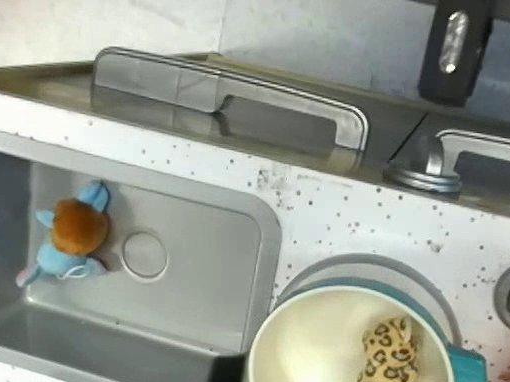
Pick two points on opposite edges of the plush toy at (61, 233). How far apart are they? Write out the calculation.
Physical size ~ 6.0 cm
Endpoints: (57, 204), (69, 277)
Size in the image = sqrt((69 - 57)**2 + (277 - 204)**2) = 74 px
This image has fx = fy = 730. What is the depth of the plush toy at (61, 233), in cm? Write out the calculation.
Depth = focal length * physical size / size in the image = 730 * 6.0 / 74 = 59.2 cm
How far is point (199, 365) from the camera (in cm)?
59.4
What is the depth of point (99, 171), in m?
0.50
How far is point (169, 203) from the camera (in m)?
0.57
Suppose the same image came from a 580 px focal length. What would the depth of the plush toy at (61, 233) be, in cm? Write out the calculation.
Depth = focal length * physical size / size in the image = 580 * 6.0 / 74 = 47.0 cm
